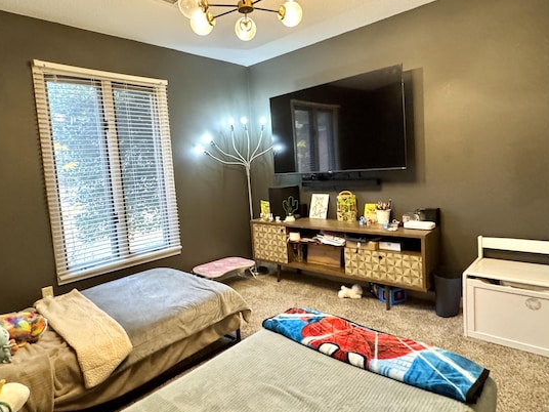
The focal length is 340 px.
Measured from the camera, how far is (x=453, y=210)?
2867 millimetres

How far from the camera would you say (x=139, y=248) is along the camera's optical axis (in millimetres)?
3311

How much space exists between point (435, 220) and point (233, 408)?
2.32 m

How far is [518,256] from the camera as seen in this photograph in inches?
102

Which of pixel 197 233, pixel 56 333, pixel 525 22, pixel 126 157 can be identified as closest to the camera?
pixel 56 333

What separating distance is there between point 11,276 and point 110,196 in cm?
94

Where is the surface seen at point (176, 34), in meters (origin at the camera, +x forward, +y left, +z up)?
(3.09, 0.91, 1.59)

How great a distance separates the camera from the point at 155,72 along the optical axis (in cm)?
335

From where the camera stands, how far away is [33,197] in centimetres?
265

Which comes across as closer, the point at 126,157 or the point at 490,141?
the point at 490,141

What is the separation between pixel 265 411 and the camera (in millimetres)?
1224

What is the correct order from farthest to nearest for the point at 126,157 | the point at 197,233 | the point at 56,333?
1. the point at 197,233
2. the point at 126,157
3. the point at 56,333

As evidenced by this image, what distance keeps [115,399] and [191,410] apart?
992 millimetres

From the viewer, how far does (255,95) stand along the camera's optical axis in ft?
13.7

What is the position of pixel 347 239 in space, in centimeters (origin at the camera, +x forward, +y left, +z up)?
(313, -67, -30)

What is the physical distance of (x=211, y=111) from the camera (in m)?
3.85

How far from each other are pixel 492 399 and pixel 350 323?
68 centimetres

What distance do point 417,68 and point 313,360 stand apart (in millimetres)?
2574

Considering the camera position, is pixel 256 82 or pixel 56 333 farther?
pixel 256 82

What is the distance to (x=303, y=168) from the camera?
3579 millimetres

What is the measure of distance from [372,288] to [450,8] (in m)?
2.48

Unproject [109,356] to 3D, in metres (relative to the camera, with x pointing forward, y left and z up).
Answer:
(1.76, 0.85, -0.77)

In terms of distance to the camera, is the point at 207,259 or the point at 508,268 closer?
the point at 508,268
